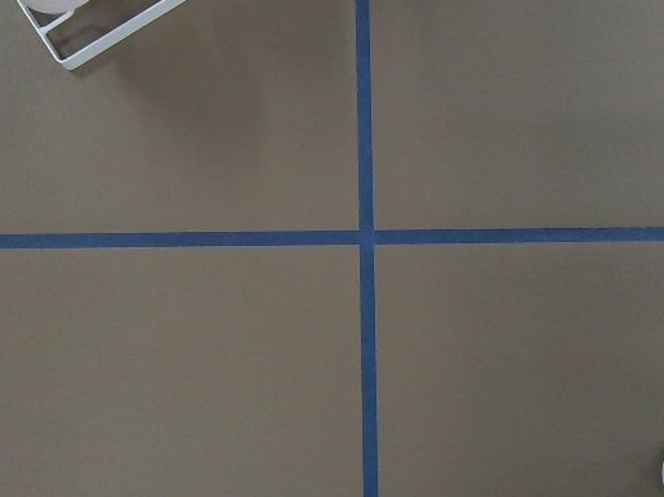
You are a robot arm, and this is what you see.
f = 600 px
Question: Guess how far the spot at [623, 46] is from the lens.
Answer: 42.0 centimetres

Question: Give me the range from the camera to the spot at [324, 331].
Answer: 40.3 centimetres

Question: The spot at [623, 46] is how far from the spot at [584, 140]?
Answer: 7.3 centimetres

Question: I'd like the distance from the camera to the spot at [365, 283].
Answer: 40.6 centimetres

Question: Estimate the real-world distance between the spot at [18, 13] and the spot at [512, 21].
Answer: 34.5 centimetres

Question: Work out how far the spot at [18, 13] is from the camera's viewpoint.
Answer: 41.7 centimetres

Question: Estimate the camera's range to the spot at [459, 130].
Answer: 41.4 centimetres

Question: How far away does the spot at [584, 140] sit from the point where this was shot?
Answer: 41.4 centimetres

